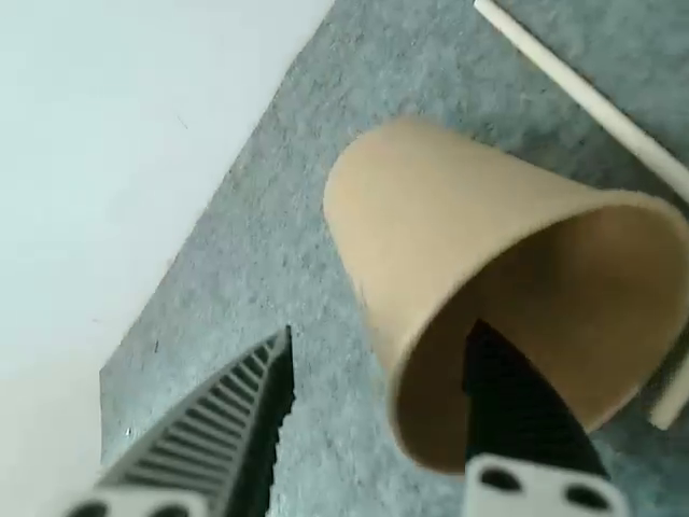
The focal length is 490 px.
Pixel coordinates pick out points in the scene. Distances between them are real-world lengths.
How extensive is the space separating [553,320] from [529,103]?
0.079 m

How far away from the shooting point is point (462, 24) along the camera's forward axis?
20.9 centimetres

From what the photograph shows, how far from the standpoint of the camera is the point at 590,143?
157 millimetres

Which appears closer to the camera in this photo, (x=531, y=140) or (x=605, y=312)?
(x=605, y=312)

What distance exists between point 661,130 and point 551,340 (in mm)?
66

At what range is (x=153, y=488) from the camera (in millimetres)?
77

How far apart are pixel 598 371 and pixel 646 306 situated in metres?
0.021

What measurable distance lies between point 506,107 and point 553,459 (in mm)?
138

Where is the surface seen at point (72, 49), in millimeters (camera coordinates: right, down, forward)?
(-161, -126, 302)

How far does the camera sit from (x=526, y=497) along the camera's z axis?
72 millimetres

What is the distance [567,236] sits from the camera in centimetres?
14.5

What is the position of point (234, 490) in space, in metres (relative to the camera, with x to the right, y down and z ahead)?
(-0.016, 0.037, 0.078)

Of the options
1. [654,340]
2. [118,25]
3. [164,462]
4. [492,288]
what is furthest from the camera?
[118,25]

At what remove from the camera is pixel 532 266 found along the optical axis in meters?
0.157

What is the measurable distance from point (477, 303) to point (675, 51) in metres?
0.093

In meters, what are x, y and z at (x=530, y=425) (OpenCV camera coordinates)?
(0.035, 0.031, 0.088)

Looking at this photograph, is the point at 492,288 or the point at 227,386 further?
the point at 492,288

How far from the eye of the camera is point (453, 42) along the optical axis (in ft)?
0.692

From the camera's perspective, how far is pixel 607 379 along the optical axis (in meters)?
0.130

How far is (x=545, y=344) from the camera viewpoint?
14.6 centimetres

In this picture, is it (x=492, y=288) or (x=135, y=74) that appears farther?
(x=135, y=74)

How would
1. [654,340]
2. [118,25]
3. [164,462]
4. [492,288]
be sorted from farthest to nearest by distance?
[118,25], [492,288], [654,340], [164,462]

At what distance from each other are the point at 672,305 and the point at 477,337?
4.9cm
